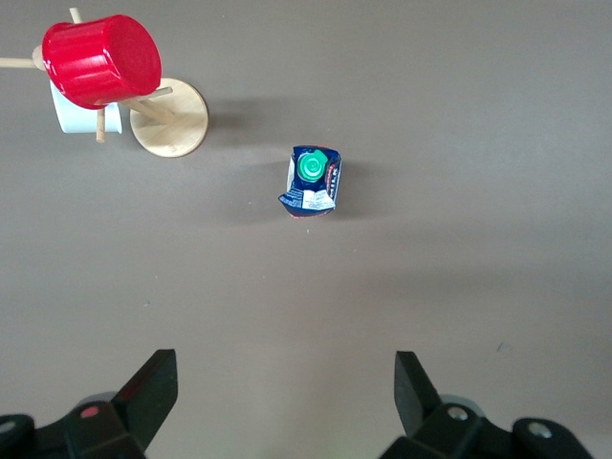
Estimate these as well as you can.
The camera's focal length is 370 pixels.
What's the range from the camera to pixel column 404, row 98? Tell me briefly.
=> Roughly 59.6 cm from the viewpoint.
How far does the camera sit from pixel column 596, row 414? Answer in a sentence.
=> That's 66.6 cm.
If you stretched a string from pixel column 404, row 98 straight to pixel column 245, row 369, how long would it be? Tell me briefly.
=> About 53.6 cm apart.
